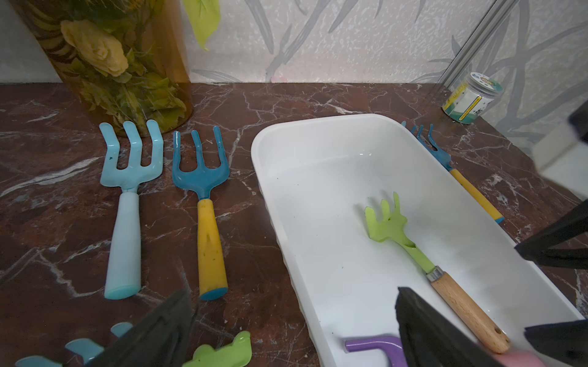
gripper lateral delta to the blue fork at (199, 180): 4.8 inches left
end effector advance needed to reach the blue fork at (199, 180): 7.0 inches
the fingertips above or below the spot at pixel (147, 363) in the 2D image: above
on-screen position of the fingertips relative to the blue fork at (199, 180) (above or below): below
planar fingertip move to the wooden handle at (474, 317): 7.8 inches right, 5.3 inches down
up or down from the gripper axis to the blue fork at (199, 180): down
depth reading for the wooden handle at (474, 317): 8.8 inches
